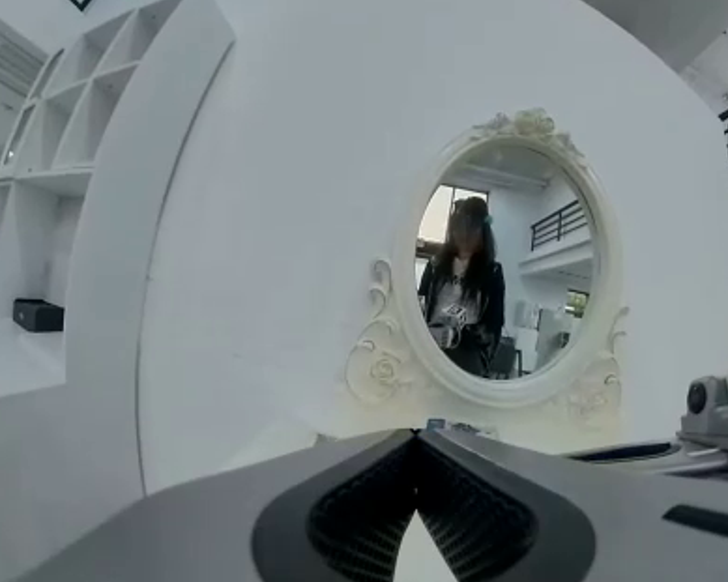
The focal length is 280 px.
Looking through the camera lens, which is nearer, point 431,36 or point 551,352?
point 551,352

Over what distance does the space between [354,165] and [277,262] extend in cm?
30.8

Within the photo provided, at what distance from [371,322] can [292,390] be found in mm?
274

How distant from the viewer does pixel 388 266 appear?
581mm

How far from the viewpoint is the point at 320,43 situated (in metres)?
0.740

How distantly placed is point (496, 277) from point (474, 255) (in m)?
0.076

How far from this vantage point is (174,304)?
765mm

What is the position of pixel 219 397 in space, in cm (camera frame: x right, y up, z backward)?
(-39.4, -28.2, -72.0)

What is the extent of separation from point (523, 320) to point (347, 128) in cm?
66.5

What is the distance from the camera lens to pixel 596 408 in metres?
0.490

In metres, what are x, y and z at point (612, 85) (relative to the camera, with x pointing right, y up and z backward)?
(0.743, 0.666, -0.546)

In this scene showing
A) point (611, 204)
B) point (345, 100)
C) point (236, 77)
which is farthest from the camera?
point (236, 77)

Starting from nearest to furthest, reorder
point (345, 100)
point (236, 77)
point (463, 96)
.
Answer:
point (463, 96), point (345, 100), point (236, 77)

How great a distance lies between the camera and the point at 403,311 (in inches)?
22.58

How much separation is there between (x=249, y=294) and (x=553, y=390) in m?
0.758

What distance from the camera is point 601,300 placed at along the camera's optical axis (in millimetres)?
506

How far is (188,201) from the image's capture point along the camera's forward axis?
780mm

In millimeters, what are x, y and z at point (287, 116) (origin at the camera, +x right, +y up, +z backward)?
(-233, 489, -736)

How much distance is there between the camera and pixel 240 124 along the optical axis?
76.6 centimetres

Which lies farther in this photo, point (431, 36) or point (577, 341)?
point (431, 36)

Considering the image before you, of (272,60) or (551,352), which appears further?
(272,60)

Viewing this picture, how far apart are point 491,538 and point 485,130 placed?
71.5cm

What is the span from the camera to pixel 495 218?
60.8cm
